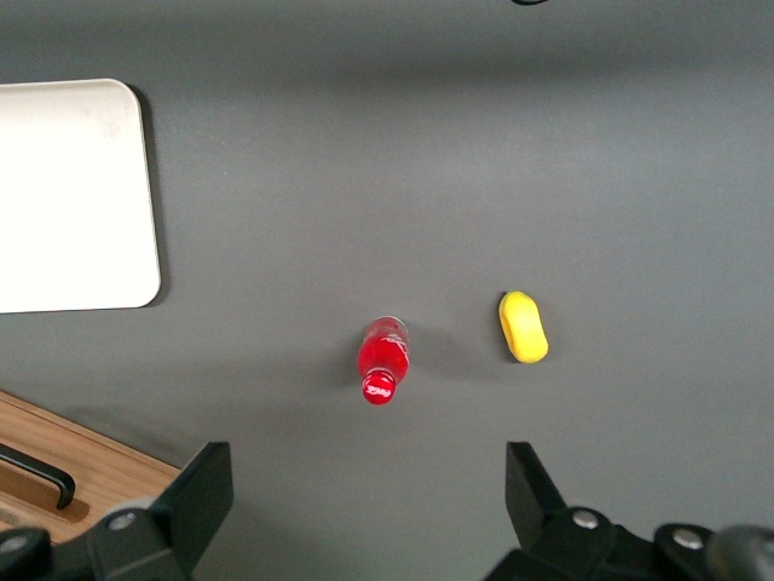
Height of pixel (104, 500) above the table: 10.2 centimetres
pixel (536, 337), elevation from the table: 5.0 centimetres
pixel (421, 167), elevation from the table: 0.0 centimetres
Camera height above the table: 56.8 centimetres
